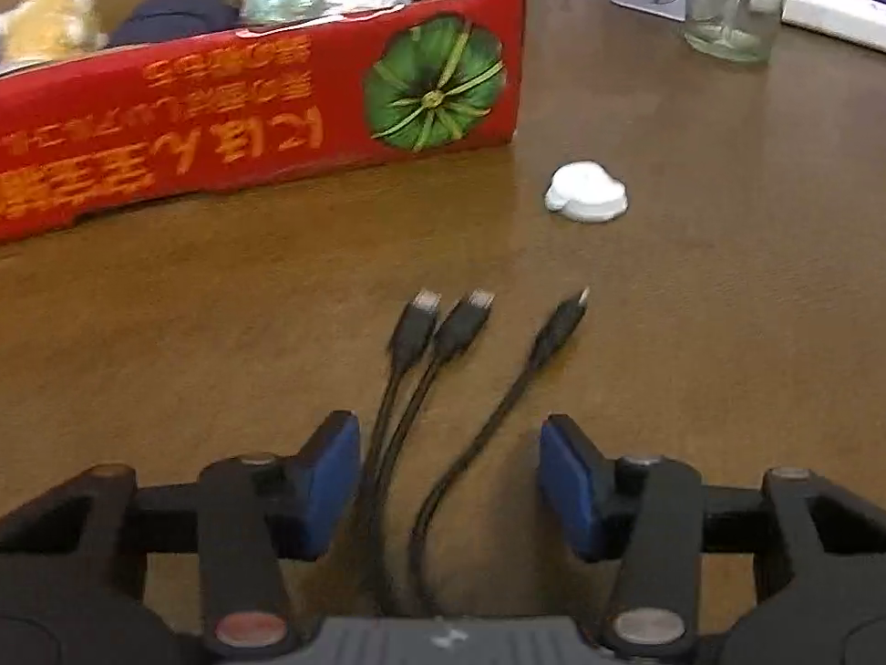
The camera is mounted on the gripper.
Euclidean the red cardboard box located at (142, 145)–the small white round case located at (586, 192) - 0.168 meters
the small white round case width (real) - 0.031 meters
